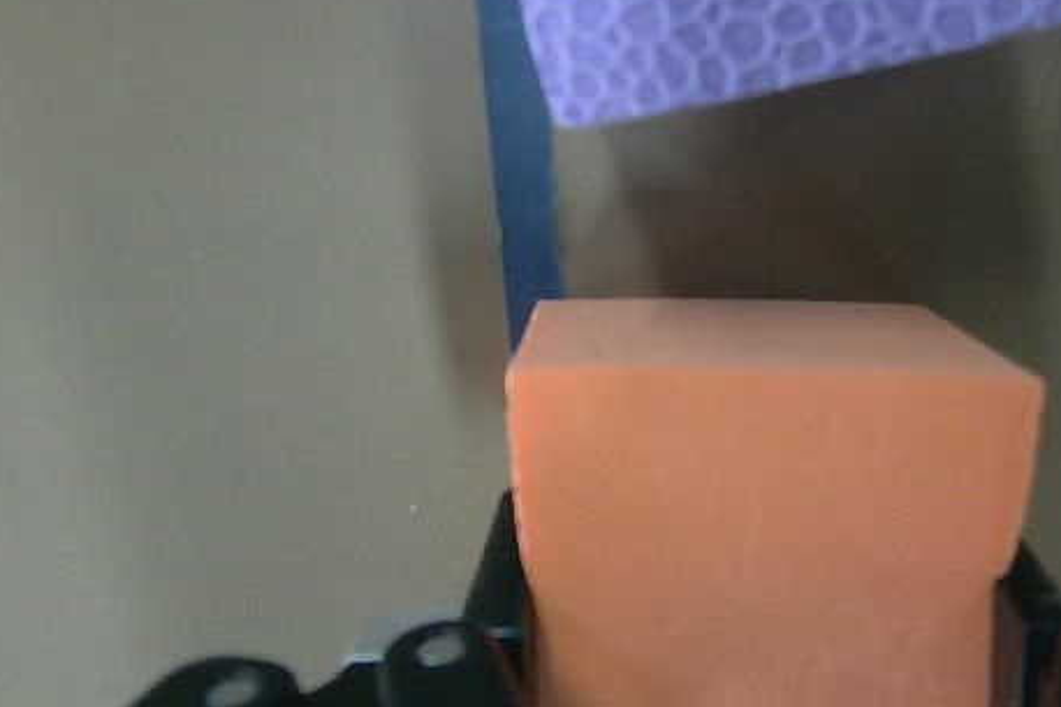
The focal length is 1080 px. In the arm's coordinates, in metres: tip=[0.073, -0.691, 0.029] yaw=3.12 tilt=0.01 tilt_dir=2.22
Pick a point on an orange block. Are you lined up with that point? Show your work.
Orange block: at (767, 446)
Going straight down, the gripper lands at: (748, 542)
Error right in the picture ≈ 0.001 m
Error up in the picture ≈ 0.026 m
Picture right, in the arm's axes = (cos(yaw), sin(yaw)) = (cos(3.12), sin(3.12)) = (-1.000, 0.022)
Picture up, in the arm's axes = (-sin(yaw), cos(yaw)) = (-0.022, -1.000)
Move = error right × picture right + error up × picture up = 0.001 × (-1.000, 0.022) + 0.026 × (-0.022, -1.000) = (-0.002, -0.026) m
New position = tip + move = (0.073, -0.691) + (-0.002, -0.026) = (0.071, -0.717) m
Distance to move = √((-0.002)² + (-0.026)²) = 0.026 m
Lined up (within 0.02 m)? 0.026 ≥ 0.02, so no
